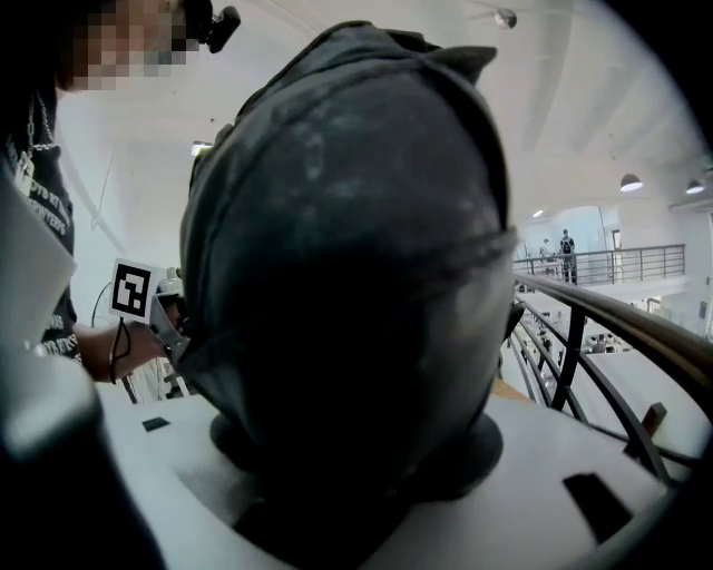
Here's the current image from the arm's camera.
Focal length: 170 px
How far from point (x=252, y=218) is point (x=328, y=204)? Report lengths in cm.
5.1 centimetres
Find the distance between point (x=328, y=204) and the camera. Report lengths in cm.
8.7 centimetres
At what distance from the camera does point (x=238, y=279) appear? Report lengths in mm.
97 millimetres
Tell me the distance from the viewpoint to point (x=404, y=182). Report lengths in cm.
8.6 centimetres
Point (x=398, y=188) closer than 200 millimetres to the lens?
yes
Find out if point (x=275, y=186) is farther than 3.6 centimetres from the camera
yes
